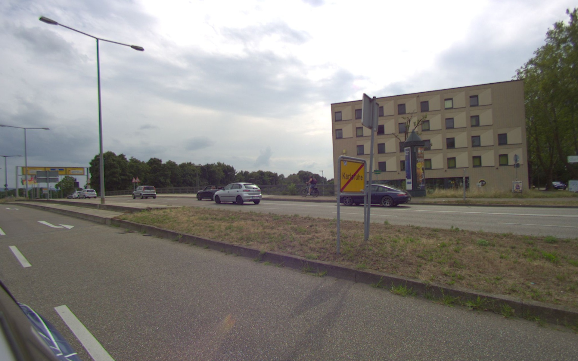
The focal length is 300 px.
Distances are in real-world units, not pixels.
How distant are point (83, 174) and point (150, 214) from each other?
6870 cm

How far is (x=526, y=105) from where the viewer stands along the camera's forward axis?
4661cm

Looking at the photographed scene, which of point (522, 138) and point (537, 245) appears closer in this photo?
point (537, 245)

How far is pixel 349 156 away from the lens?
155 ft

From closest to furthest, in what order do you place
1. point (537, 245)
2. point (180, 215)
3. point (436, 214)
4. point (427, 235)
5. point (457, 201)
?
point (537, 245)
point (427, 235)
point (180, 215)
point (436, 214)
point (457, 201)

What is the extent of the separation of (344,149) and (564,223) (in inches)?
1512

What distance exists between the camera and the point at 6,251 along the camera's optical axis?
25.0ft

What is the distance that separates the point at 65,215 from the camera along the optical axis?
58.1 feet

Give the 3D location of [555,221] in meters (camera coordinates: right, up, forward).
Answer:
(8.96, -1.36, 9.92)

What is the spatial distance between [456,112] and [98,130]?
43408 millimetres

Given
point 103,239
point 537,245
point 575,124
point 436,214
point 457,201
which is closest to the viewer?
point 537,245

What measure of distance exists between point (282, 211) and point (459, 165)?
36.7m

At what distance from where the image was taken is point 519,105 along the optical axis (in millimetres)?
39884

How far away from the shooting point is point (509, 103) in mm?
40246

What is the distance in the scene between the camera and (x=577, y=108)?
3385cm

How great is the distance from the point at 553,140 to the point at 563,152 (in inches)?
415

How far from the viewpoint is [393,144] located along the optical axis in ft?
148

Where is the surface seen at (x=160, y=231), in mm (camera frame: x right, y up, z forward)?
(-3754, -1528, 9079)

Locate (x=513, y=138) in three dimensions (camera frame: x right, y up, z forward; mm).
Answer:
(30594, 5296, 40136)

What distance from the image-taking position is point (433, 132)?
142 ft

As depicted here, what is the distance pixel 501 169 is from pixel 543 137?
15159 mm

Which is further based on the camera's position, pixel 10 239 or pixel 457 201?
pixel 457 201

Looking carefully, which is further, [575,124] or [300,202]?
[575,124]
